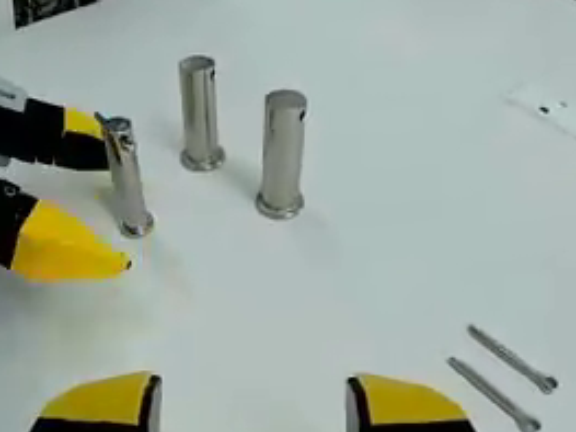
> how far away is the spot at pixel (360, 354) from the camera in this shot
0.189 metres
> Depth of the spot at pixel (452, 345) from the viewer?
0.193 metres
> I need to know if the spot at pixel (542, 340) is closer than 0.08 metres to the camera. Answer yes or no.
no
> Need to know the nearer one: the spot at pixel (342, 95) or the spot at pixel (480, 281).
the spot at pixel (480, 281)
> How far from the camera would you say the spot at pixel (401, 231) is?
0.243 metres
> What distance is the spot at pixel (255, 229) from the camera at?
0.238 metres
